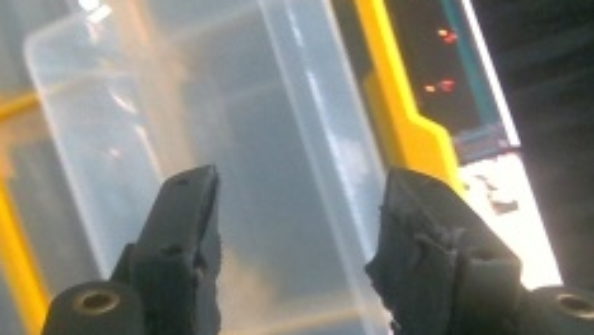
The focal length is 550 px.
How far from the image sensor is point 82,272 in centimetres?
24.6

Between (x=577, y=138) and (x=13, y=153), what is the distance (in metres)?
1.987

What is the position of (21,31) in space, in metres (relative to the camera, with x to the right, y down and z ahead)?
(-0.123, -0.061, 0.237)

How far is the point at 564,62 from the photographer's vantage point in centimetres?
189.6

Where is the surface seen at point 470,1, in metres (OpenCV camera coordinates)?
(0.558, -0.539, 1.864)

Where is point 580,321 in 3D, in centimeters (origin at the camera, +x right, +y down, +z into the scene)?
(3.3, 1.8, 6.7)

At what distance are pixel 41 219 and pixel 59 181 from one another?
2.1cm

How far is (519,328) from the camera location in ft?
0.230

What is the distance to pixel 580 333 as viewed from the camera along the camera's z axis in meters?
0.064

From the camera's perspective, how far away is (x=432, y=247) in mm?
81

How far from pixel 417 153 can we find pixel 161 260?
14.8 cm

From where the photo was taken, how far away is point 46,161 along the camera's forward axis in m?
0.241

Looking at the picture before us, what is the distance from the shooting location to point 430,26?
70.06 inches

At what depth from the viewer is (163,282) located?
0.238ft

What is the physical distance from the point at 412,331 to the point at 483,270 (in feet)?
0.060

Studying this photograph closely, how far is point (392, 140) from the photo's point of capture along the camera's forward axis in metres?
0.207
